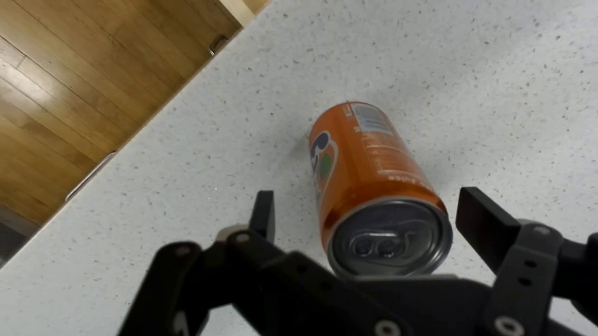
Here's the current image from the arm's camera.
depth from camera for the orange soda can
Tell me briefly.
Seen from the camera, the orange soda can lies at a depth of 0.14m.
